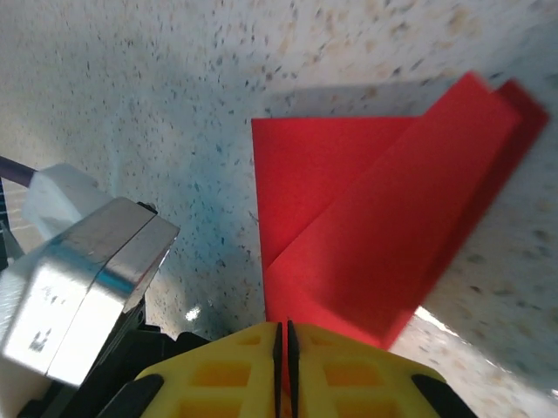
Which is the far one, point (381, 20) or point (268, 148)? Point (268, 148).
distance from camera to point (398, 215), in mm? 84 mm.
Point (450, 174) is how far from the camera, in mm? 76 mm.
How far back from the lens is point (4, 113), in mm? 430 mm.
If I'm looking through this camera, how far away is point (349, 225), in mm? 94 mm.
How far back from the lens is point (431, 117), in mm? 78 mm.
